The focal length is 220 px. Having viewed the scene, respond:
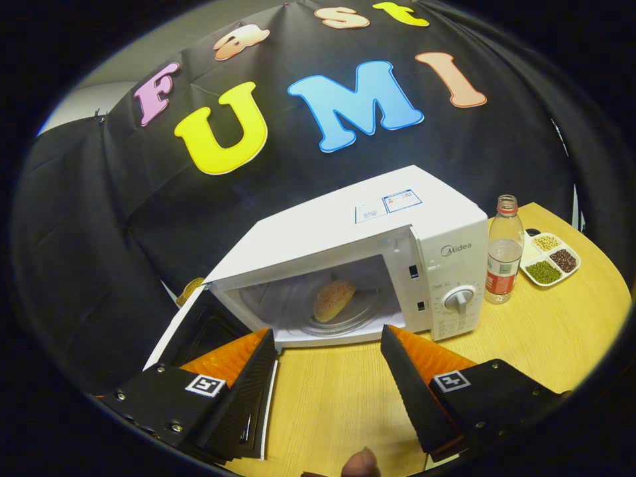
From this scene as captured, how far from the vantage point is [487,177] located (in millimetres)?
524

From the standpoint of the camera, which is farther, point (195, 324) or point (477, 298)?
point (195, 324)

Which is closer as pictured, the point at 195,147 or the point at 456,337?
the point at 456,337

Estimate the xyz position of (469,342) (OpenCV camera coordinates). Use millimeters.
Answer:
(246, 190, 241)

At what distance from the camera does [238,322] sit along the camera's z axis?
1.100 feet

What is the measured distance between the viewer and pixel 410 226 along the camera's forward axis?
209 mm

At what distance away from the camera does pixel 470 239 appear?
0.174 m

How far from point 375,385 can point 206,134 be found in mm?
821

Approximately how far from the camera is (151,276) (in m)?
0.712

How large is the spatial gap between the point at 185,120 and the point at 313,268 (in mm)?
702

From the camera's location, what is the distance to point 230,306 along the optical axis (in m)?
0.327

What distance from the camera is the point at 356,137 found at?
542 mm

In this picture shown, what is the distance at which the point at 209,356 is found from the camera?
94mm

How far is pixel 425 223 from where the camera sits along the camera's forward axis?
0.197 meters

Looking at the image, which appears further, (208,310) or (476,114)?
(476,114)

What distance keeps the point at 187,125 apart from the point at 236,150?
23.1 centimetres

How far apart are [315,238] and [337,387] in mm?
293

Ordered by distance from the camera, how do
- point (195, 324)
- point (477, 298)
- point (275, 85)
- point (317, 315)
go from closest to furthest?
point (477, 298) < point (195, 324) < point (317, 315) < point (275, 85)

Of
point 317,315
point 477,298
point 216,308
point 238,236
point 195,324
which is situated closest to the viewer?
point 477,298

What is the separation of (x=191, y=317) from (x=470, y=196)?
82.4cm

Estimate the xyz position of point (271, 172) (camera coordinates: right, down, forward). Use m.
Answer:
(-0.137, -0.221, 0.592)

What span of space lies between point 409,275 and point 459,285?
66 mm

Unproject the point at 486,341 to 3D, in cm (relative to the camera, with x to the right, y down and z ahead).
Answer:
(27.0, 18.7, 22.1)
